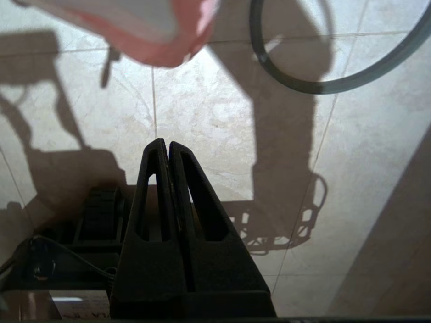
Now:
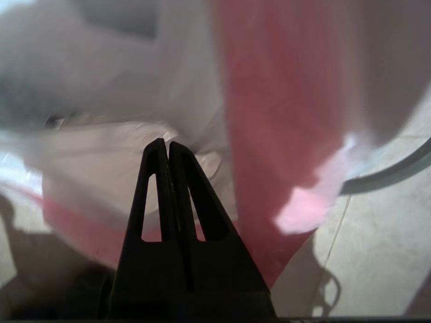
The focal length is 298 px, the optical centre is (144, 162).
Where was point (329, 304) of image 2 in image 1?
[317, 205]
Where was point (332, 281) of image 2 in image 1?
[319, 182]
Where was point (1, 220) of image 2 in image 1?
[19, 141]
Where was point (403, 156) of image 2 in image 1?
[384, 53]
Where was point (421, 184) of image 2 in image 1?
[400, 80]
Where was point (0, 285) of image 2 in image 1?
[22, 206]
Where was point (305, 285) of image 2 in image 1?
[296, 188]
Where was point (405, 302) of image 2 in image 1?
[384, 199]
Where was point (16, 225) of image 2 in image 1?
[33, 144]
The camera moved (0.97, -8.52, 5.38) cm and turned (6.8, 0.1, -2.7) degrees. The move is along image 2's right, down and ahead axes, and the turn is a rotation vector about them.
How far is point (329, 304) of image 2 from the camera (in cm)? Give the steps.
In image 1: (317, 205)
Lens distortion: small
Corrected for the turn = (317, 205) rotated by (-6.8, -0.1, 2.7) degrees = (318, 250)
Parallax in y = 250 − 304 = -54 px
Pixels from centre = 250 − 162 = 88 px
Depth = (focal length × move down − pixels from centre × move ahead) ÷ parallax = (298 × (-8.52) − 88 × 5.38) ÷ (-54) = (-2538.96 − 473.44) ÷ (-54) = -3012.4 ÷ (-54) = 55.8 cm
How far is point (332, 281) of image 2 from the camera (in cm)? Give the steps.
In image 1: (319, 182)
Lens distortion: small
Corrected for the turn = (319, 182) rotated by (-6.8, -0.1, 2.7) degrees = (319, 226)
Parallax in y = 226 − 281 = -55 px
Pixels from centre = 226 − 162 = 64 px
Depth = (focal length × move down − pixels from centre × move ahead) ÷ parallax = (298 × (-8.52) − 64 × 5.38) ÷ (-55) = (-2538.96 − 344.32) ÷ (-55) = -2883.28 ÷ (-55) = 52.4 cm
